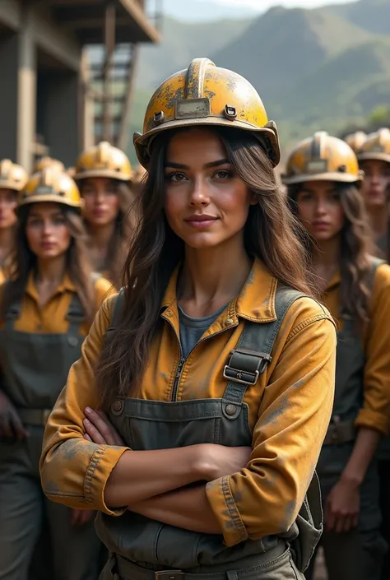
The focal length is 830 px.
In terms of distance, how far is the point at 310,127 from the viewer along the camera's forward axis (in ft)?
240

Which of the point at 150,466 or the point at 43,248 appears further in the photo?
the point at 43,248

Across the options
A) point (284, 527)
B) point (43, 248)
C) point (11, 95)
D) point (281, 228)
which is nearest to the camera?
point (284, 527)

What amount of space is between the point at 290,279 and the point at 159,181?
546mm

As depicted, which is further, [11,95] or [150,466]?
[11,95]

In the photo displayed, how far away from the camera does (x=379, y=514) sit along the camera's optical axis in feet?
13.8

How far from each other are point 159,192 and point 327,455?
6.72 feet

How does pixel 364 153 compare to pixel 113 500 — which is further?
pixel 364 153

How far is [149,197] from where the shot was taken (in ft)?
9.29

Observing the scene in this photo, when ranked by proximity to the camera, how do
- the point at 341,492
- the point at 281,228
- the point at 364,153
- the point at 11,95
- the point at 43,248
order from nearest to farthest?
the point at 281,228, the point at 341,492, the point at 43,248, the point at 364,153, the point at 11,95

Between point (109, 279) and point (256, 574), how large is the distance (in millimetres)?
3526

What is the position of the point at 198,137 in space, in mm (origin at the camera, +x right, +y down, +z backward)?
(12, -490, -2662)

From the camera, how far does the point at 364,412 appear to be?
4.12 meters

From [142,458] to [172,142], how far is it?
1016mm

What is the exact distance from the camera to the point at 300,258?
9.42 feet

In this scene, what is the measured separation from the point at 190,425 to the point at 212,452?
0.39 ft

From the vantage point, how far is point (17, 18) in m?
14.2

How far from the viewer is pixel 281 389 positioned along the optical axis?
8.20 feet

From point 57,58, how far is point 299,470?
15819mm

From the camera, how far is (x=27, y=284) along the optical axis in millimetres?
4914

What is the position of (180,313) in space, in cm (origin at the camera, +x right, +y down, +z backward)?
(-5, 8, -282)

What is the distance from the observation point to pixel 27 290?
4.86 metres

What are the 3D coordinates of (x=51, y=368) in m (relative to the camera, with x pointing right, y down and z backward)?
(-0.80, 0.44, -4.62)
